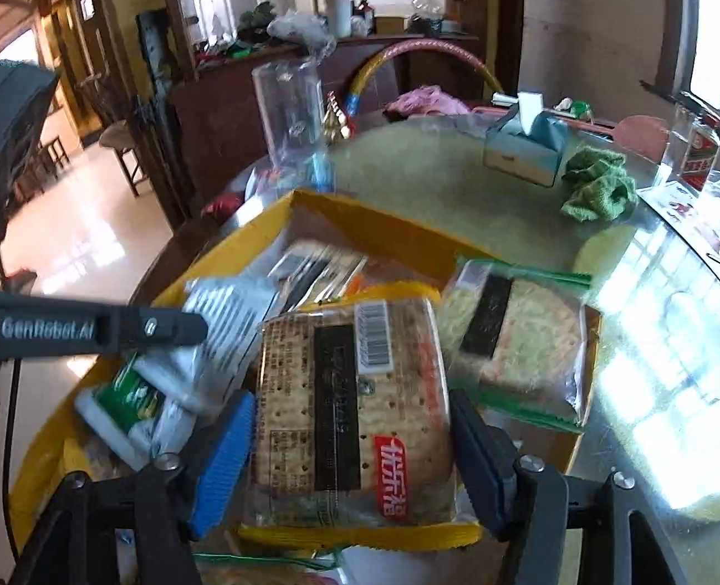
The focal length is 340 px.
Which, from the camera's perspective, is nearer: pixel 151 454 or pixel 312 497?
pixel 312 497

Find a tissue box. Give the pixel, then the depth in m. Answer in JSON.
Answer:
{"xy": [523, 149], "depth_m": 0.313}

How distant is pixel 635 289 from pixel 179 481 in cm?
34.4

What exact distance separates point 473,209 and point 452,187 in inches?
1.57

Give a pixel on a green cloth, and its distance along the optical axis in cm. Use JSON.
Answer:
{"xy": [601, 188], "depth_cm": 27.6}

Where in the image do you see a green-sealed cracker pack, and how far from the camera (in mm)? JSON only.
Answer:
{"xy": [517, 332], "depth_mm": 136}

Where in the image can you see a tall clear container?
(296, 111)

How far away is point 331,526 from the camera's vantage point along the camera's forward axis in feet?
0.276

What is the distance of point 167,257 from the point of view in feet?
1.072

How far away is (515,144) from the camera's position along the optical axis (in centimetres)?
31.4

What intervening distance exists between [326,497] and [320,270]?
0.144 metres

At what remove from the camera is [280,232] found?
0.247 metres

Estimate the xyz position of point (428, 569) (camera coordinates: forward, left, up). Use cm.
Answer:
(11.4, -3.3, -12.4)

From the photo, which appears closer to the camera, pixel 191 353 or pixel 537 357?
pixel 537 357

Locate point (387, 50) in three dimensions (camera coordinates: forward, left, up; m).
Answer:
(1.016, -0.109, 0.888)

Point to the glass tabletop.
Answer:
[434, 177]

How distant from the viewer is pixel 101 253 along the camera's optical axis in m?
1.587

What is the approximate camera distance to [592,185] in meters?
0.282

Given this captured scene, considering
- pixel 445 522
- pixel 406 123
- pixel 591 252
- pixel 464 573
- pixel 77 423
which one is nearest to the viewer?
pixel 445 522

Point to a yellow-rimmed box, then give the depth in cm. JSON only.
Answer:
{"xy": [240, 232], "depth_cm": 21.7}

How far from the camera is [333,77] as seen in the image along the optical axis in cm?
104.1

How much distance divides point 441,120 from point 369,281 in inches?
14.30

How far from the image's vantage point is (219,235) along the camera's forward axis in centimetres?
29.7
